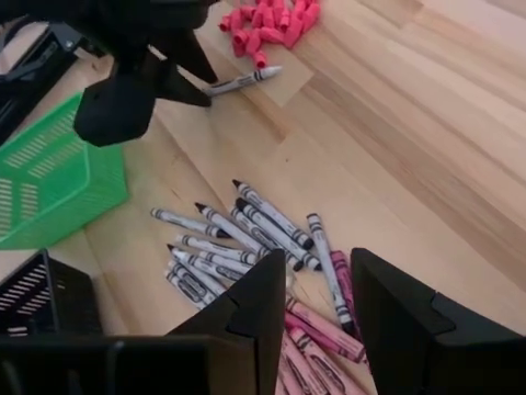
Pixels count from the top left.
[request] Which horizontal direction in the frame leads the grey-white crayon at (250, 195) to the pink-maroon crayon at (352, 350)?
A. right
B. left
[reply] A. right
[request] The pink crayon at (330, 372) is the target. Which way does the grey-white crayon at (250, 195) have to move in the image to reach it, right or left?
A. left
B. right
[reply] B. right
[request] Judging by the image, which way, down or up, should the pink-maroon crayon at (352, 350) go to reach the grey-white crayon at (250, 195)?
A. down
B. up
[reply] B. up
[request] If the pink crayon at (330, 372) is your reference, is the grey-white crayon at (250, 195) up or down in this image?
A. down
B. up
[reply] B. up
[request] Is advancing the gripper 13 centimeters too little to take its fingertips up to the pink-maroon crayon at (352, 350)?
A. No
B. Yes
[reply] A. No
